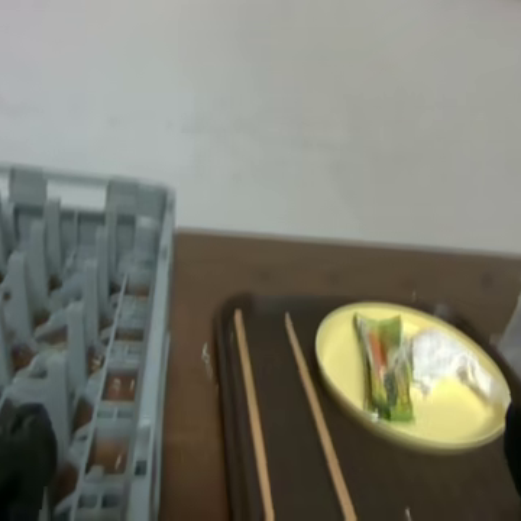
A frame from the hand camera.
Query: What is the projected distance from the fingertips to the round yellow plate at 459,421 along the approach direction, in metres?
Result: Approximately 0.236 metres.
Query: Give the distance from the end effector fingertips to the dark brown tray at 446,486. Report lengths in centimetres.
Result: Approximately 31.9 centimetres.
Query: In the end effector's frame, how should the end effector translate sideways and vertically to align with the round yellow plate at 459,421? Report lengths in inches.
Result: Right by 6.4 inches; down by 9.2 inches.
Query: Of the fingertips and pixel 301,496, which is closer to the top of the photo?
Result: The fingertips.
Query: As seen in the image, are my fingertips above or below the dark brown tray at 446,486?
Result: Above.
